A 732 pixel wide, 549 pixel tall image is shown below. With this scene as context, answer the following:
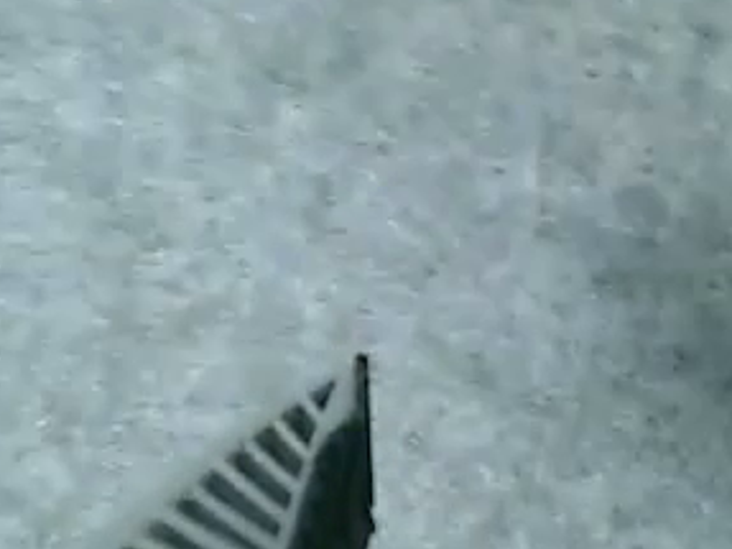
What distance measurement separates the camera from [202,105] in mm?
188

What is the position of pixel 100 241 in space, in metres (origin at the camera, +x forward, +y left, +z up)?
(0.192, 0.043, 0.006)

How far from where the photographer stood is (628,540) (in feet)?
0.567

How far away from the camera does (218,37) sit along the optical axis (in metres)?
0.188

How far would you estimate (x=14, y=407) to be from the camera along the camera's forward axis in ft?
0.639

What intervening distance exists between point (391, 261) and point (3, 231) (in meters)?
0.065

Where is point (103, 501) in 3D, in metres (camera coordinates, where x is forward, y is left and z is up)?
(0.191, 0.041, -0.035)

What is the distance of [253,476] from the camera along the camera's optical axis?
4.26 inches

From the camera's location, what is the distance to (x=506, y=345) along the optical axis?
176mm

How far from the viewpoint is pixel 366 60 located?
0.182 m

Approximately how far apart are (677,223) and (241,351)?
2.77 inches

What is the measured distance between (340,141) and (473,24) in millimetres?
28

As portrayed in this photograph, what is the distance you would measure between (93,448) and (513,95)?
0.087 metres

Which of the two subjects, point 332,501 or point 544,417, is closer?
point 332,501

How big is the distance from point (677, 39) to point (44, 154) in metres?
0.103

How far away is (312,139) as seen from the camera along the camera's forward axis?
0.603 ft

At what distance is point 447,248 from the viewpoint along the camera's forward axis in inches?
7.02

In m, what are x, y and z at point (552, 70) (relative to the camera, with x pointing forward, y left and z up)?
(0.175, -0.029, 0.031)

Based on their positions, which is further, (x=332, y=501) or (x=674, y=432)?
(x=674, y=432)

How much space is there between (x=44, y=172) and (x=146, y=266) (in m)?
0.024
